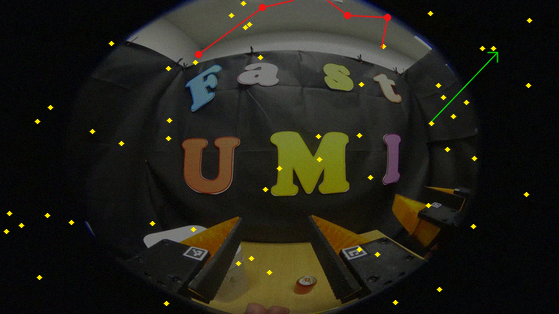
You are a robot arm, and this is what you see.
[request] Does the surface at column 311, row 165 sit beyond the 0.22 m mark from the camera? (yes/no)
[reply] Yes
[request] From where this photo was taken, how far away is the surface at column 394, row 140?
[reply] 0.533 m
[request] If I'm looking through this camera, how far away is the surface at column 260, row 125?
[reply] 0.585 m
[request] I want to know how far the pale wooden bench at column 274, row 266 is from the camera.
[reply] 0.409 m
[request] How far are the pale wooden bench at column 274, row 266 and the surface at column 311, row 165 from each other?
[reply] 0.511 m
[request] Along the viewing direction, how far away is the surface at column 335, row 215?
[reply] 0.549 m
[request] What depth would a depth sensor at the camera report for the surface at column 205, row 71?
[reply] 0.610 m
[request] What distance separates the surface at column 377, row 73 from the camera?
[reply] 0.607 m
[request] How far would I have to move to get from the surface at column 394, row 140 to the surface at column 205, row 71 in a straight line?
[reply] 1.177 m
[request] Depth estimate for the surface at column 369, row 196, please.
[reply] 0.541 m
